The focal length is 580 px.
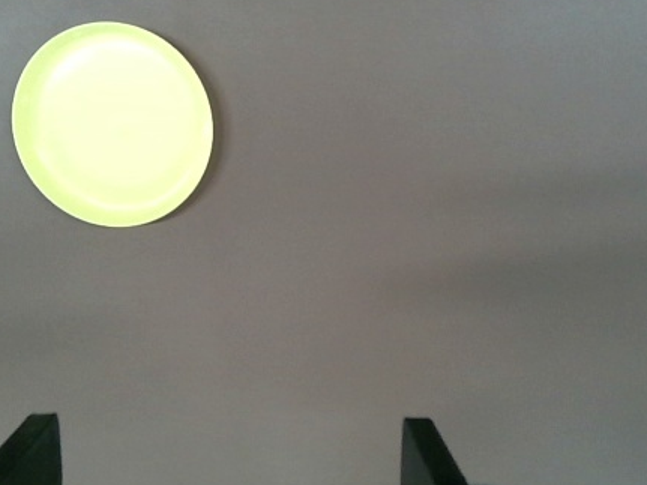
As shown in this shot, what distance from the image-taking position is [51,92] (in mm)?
518

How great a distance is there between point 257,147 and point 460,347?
28.5 cm

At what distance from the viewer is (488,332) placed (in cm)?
59.9

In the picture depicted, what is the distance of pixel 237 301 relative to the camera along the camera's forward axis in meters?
0.58

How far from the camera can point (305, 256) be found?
57.2 cm

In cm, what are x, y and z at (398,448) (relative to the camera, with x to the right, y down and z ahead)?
(7.8, 21.7, 63.1)

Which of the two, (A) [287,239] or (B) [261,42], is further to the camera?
(A) [287,239]

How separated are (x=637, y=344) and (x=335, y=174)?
349 millimetres

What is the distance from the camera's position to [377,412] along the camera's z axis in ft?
2.03

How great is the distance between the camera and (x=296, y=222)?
563 millimetres

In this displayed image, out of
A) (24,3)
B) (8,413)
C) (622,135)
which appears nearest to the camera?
(24,3)

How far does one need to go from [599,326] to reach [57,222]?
1.798 ft

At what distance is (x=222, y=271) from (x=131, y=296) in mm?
98

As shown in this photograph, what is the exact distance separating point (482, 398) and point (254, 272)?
0.27m

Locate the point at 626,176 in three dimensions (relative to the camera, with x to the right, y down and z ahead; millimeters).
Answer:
(282, -62, 562)

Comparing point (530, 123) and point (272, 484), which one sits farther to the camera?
point (272, 484)

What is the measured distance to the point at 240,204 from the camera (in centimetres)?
55.7

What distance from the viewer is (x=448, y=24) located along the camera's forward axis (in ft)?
1.71

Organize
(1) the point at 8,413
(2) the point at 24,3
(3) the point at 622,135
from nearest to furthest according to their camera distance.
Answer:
(2) the point at 24,3 → (3) the point at 622,135 → (1) the point at 8,413

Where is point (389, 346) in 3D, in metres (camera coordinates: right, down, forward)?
(0.066, 0.104, 0.600)

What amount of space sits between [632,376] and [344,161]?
36.8 cm

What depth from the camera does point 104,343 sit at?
1.934 feet

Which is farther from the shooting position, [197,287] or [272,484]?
[272,484]
